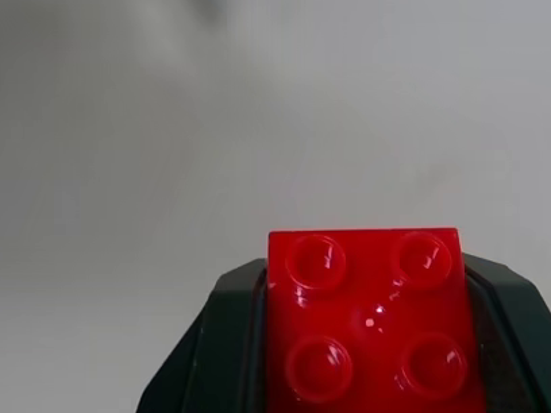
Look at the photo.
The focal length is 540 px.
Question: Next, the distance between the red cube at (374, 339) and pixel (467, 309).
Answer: 0.015 metres

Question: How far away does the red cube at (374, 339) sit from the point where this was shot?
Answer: 0.076 metres

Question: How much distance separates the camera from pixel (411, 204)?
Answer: 0.150 metres

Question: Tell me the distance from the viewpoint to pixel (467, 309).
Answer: 0.077 metres

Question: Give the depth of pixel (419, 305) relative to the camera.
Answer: 0.078 metres

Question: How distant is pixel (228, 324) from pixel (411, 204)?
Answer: 0.092 metres

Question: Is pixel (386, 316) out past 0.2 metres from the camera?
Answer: no

